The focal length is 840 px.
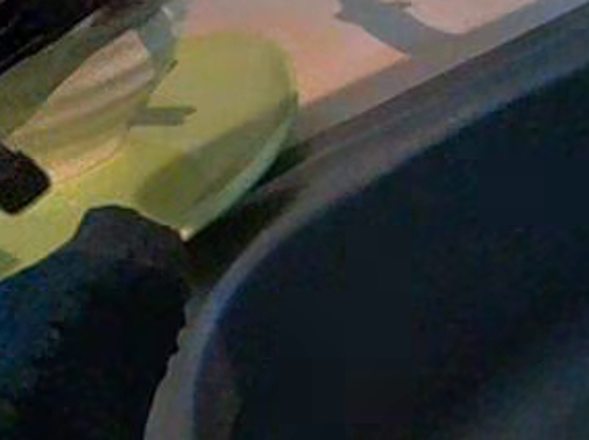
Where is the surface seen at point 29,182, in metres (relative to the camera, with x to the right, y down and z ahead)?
(-0.059, -0.009, 0.198)

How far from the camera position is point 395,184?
0.314 meters

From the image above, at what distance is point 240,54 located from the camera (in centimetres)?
37.2

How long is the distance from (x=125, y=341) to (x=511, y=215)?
0.955 ft

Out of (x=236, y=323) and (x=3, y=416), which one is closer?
(x=3, y=416)

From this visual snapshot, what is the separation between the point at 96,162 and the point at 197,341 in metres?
0.103

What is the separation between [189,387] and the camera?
0.233 m

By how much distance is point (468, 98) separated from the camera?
344mm

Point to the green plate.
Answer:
[63,195]

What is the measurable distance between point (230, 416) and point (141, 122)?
145 mm

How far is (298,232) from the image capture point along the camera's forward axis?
0.289 metres

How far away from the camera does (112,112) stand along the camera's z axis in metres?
0.311

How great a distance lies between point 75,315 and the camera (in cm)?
7.9

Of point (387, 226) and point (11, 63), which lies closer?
point (11, 63)

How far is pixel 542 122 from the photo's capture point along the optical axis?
1.151 feet

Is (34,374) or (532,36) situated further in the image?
(532,36)

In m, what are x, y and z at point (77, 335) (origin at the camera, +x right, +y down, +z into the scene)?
(-0.019, 0.010, 0.079)
